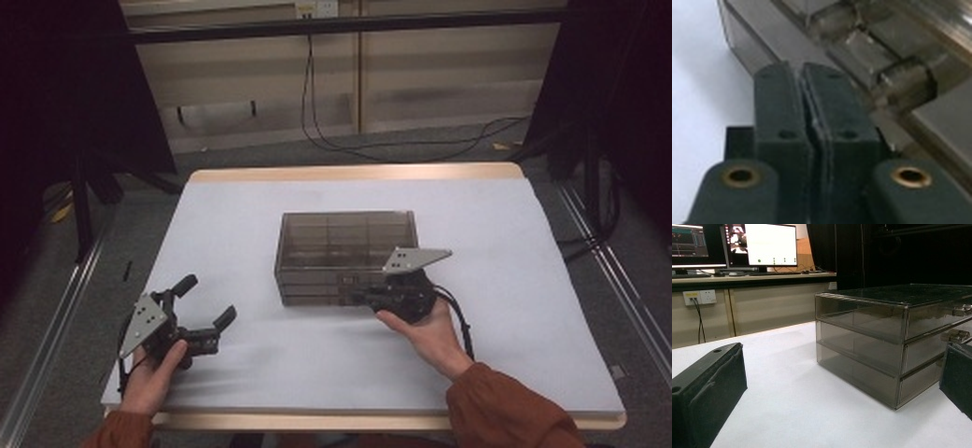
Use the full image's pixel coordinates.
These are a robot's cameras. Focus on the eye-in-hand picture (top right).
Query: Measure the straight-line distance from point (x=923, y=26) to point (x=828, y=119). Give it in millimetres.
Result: 22 mm
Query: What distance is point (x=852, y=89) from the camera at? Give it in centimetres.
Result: 9.5 cm
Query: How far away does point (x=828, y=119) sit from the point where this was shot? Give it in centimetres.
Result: 8.2 cm
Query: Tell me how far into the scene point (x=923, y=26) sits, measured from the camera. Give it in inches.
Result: 3.2 in
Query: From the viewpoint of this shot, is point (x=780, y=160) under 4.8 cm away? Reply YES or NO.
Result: NO
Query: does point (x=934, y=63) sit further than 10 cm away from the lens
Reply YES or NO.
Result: NO
